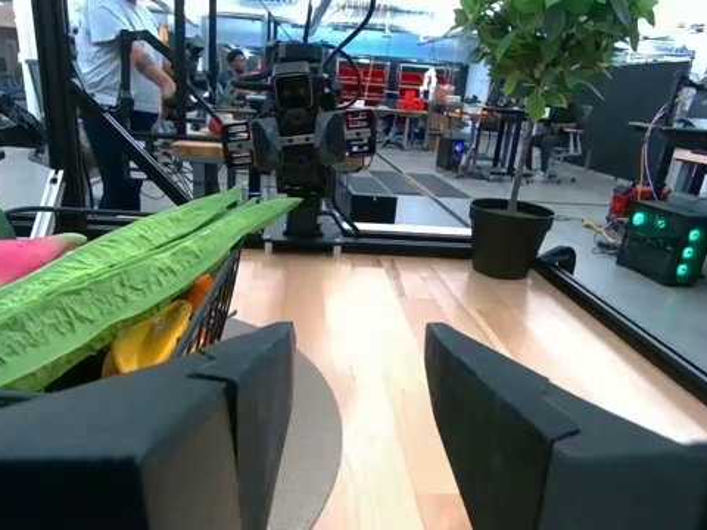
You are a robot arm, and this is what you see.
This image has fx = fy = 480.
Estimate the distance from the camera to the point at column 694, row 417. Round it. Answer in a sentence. From the viewpoint of this photo, the point at column 694, row 417 is 17 inches away.
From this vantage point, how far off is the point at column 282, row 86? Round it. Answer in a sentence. The distance from the camera to the point at column 282, row 86 is 21 inches.
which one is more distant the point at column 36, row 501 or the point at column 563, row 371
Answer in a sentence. Of the point at column 36, row 501 and the point at column 563, row 371, the camera is farther from the point at column 563, row 371.
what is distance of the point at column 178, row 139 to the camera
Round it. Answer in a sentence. Looking through the camera, the point at column 178, row 139 is about 75 inches away.
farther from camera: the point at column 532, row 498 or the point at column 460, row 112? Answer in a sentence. Comparing how far the point at column 532, row 498 and the point at column 460, row 112 are from the camera, the farther is the point at column 460, row 112.
